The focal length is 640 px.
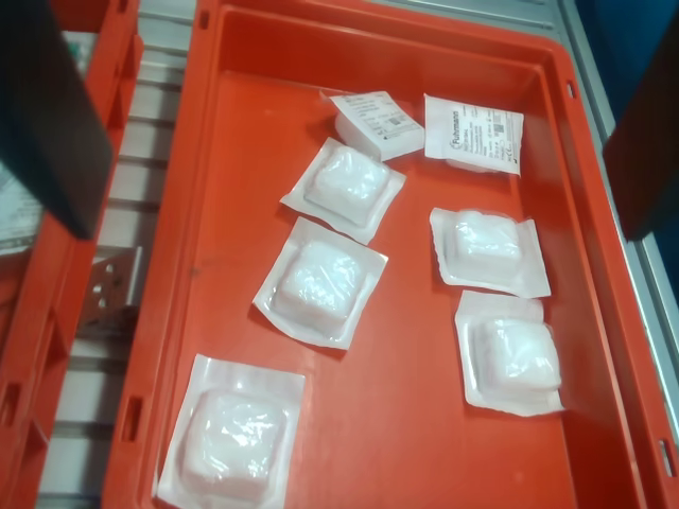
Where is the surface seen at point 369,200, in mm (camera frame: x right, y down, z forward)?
(22, -34, 471)

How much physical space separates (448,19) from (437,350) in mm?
270

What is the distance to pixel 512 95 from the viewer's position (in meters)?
0.567

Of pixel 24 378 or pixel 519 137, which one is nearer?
pixel 24 378

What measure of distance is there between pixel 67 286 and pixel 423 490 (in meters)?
0.241

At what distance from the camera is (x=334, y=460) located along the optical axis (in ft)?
1.282

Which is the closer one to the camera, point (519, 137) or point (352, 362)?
point (352, 362)

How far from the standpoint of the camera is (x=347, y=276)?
1.402 feet

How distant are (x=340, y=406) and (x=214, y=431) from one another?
86 mm

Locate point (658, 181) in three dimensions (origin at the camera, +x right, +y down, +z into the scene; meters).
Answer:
(0.049, -0.010, 0.100)

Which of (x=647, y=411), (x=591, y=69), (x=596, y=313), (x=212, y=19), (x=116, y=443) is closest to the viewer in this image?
(x=116, y=443)

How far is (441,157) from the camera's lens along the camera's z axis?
51.6 cm

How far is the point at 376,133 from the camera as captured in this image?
0.491 meters

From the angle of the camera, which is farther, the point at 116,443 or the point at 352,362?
the point at 352,362

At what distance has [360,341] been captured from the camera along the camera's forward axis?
43.5cm

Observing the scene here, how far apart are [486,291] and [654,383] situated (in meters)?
0.129

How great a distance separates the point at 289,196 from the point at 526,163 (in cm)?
20.7

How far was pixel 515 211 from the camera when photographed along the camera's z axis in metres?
0.530

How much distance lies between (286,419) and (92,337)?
12.9 cm

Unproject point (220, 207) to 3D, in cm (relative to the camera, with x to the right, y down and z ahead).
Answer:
(-8.7, -2.9, 46.8)

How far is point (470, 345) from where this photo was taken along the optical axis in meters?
0.447

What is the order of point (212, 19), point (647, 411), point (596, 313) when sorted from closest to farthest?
1. point (647, 411)
2. point (596, 313)
3. point (212, 19)

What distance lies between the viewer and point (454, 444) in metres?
0.413
